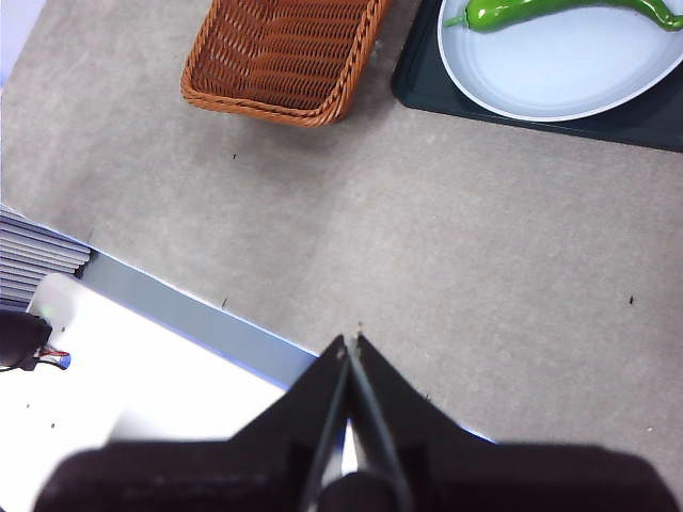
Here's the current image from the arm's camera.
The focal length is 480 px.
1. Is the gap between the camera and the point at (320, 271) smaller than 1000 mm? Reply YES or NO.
YES.
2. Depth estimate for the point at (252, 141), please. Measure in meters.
It's roughly 0.512 m from the lens.
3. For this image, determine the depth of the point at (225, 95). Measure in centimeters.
Close to 51.0 cm.
